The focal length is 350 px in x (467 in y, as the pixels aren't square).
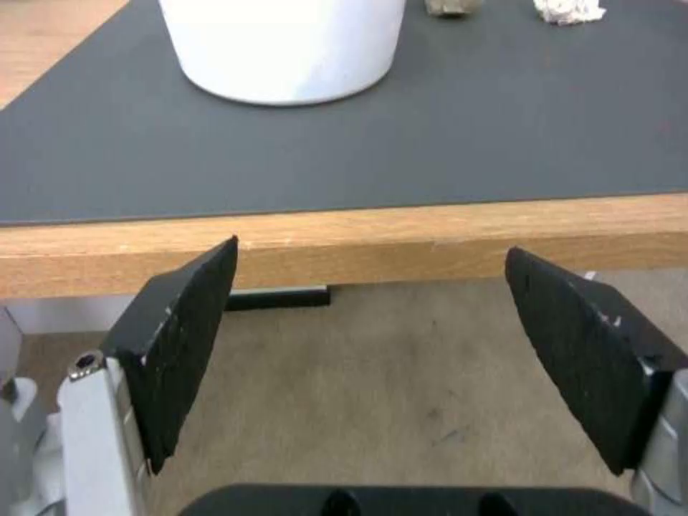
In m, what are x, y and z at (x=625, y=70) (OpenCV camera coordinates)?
(0.266, -0.133, 0.324)

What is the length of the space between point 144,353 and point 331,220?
0.115 m

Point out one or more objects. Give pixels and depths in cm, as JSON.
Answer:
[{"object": "bowl", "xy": [287, 49], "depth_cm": 22.3}]

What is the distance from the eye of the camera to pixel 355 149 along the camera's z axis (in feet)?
0.735

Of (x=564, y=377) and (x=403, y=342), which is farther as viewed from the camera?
(x=403, y=342)

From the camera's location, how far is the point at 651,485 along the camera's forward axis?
0.076m

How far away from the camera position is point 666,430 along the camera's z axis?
74 mm

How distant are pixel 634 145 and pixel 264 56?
25.4 cm

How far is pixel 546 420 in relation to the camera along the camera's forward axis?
2.867ft

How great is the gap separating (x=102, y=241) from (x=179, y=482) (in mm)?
800

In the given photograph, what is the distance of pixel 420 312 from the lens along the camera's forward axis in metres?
1.106

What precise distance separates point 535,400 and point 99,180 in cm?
101.0

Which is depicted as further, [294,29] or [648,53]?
[648,53]

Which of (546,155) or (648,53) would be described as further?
(648,53)

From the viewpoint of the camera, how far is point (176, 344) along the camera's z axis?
8.9 cm

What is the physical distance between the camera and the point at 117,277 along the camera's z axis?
170 mm

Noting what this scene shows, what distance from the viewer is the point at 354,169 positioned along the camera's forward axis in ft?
0.687

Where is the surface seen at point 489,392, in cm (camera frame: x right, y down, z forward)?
(39.3, 26.7, 92.6)
